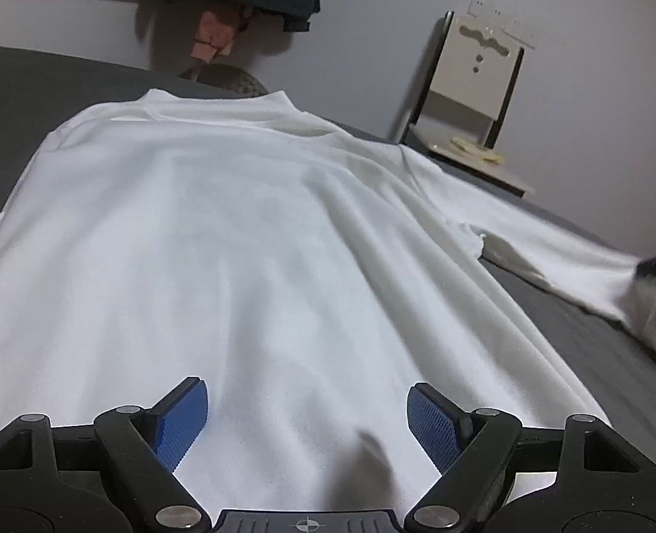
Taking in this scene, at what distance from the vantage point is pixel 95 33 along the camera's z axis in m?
1.02

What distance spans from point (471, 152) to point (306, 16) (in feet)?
2.61

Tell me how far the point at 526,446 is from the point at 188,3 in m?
1.72

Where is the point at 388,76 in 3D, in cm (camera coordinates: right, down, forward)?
(26.0, -80.0, 177.1)

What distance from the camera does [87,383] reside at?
128mm

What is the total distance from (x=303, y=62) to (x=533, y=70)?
1006mm

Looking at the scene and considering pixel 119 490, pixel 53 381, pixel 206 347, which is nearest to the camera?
pixel 119 490

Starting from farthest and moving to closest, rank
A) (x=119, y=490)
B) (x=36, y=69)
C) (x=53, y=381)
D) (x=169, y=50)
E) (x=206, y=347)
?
(x=169, y=50) → (x=36, y=69) → (x=206, y=347) → (x=53, y=381) → (x=119, y=490)

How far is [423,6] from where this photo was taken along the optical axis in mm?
1613

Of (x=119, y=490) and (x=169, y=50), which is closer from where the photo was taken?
(x=119, y=490)

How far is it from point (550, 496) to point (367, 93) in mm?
1911

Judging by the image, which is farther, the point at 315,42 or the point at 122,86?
the point at 315,42

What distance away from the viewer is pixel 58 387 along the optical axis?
11.9cm

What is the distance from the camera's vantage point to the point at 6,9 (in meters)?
0.60

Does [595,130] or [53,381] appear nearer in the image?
[53,381]

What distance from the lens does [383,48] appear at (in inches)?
67.29

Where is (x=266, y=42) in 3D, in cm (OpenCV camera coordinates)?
(-23.5, -92.2, 166.9)

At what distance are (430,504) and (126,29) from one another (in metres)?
1.55

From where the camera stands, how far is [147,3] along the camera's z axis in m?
1.27

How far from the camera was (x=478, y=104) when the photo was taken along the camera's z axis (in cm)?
174.3

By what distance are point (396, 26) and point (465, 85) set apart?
370mm

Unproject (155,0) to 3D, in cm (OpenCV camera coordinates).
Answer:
(-59.2, -96.4, 132.0)

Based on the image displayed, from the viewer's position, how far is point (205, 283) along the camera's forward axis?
0.657 ft
